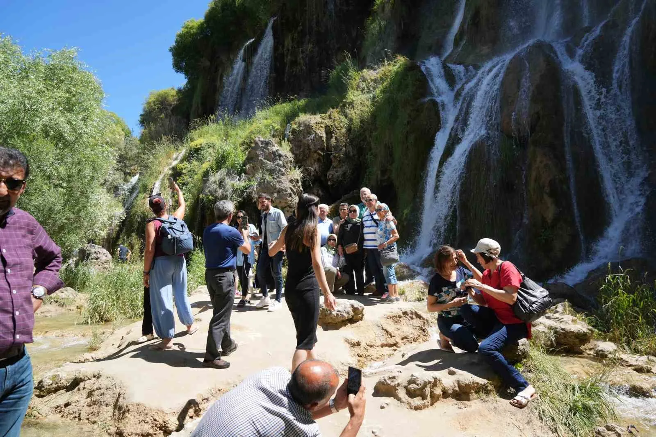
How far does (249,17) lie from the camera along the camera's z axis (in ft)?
90.8

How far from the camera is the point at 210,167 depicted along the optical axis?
16.5 m

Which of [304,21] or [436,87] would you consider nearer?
[436,87]

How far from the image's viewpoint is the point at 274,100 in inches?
902

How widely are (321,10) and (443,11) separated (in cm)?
634

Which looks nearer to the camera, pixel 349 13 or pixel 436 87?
pixel 436 87

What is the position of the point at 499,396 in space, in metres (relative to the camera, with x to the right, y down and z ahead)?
(1.56, 1.62, 4.13)

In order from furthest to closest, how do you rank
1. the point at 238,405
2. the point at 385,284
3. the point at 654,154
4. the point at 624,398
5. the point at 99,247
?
the point at 99,247
the point at 654,154
the point at 385,284
the point at 624,398
the point at 238,405

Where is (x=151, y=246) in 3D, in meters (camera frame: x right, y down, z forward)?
(-1.95, 0.32, 5.02)

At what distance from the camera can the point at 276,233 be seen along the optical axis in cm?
646

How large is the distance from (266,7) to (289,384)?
25979 mm

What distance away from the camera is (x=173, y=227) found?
5012mm

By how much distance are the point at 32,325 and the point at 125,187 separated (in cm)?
2317

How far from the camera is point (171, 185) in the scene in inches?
217

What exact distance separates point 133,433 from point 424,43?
17565 mm

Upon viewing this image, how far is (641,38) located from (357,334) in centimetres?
919

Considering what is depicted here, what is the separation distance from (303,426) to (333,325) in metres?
3.76

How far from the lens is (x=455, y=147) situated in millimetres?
11781

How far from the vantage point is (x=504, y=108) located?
35.5 ft

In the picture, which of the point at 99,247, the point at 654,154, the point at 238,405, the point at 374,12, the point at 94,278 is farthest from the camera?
the point at 374,12

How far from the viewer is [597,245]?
9031 mm

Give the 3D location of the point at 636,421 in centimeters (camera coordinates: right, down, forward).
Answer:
(296, 195, 435)

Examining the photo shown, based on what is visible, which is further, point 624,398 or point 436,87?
point 436,87
